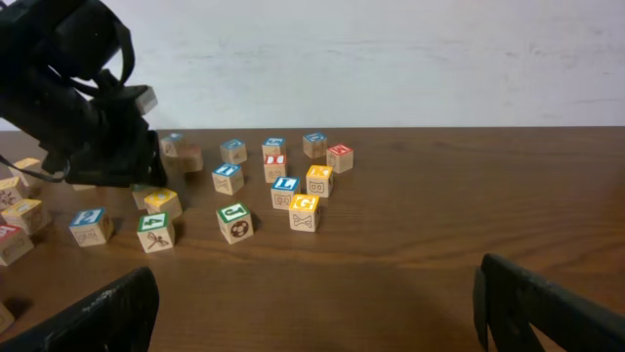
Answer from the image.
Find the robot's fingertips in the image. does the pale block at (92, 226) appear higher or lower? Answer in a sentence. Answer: The pale block at (92, 226) is higher in the image.
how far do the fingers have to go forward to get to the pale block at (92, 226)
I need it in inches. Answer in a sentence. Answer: Along where the gripper points, the separation between its tips and the pale block at (92, 226) is 8.5 in.
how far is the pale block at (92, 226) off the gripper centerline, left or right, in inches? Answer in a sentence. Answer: Lining my fingers up with the pale block at (92, 226) takes a sideways move of 9.4 in left.
